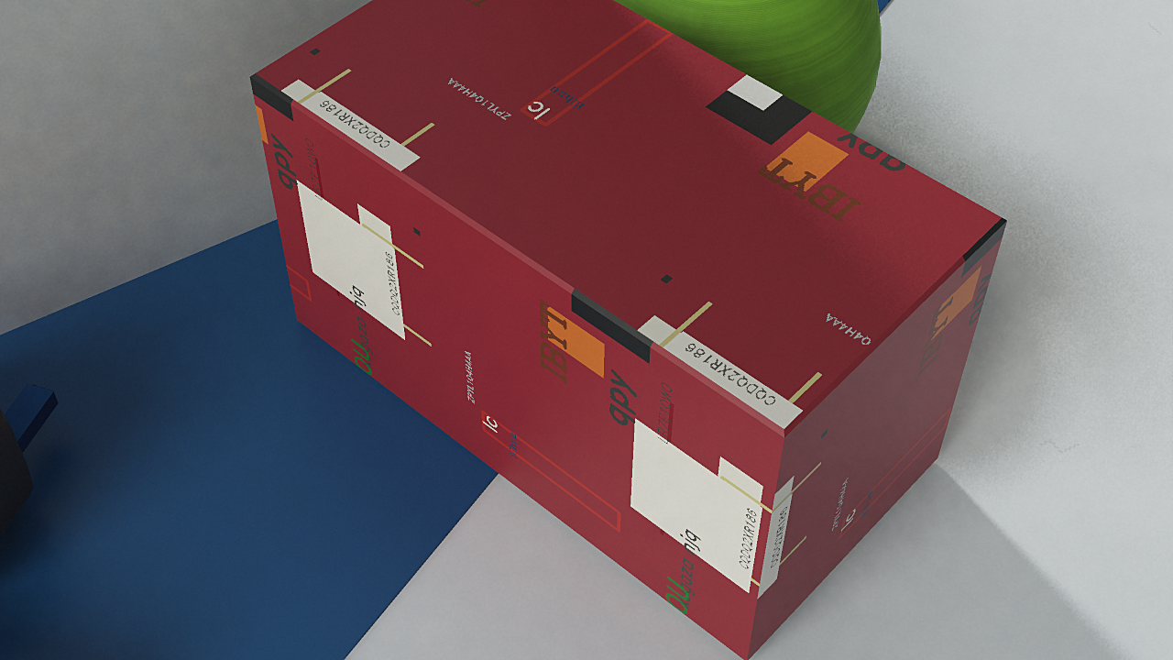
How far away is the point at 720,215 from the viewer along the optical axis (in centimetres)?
28.3

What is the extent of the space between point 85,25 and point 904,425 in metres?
0.178

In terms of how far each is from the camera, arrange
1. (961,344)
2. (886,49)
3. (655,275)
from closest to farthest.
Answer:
(655,275) → (961,344) → (886,49)

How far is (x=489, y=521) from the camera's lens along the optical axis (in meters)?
0.328

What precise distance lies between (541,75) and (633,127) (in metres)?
0.023

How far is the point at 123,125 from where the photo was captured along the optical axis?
340 mm

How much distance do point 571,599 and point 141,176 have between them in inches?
5.23

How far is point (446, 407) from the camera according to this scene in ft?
1.092

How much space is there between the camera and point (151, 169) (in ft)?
1.154

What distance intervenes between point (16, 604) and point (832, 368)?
167mm

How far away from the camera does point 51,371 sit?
0.352 m

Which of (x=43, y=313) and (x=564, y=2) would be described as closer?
(x=564, y=2)

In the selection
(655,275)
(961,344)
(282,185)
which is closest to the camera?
(655,275)

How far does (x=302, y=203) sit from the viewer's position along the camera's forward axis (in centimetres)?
32.4

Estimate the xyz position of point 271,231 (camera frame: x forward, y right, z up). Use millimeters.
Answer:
(380, -75, 23)

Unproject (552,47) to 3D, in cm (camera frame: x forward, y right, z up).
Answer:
(31.3, -0.7, 5.5)

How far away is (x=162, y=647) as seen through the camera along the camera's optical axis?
1.009 feet

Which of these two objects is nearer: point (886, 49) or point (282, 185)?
point (282, 185)

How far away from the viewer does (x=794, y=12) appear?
0.338 metres

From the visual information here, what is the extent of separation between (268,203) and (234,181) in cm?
1.3

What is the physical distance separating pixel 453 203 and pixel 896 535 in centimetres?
11.6

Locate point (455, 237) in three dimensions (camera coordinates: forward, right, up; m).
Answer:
(0.288, -0.023, 0.017)

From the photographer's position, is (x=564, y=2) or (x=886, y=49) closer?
(x=564, y=2)
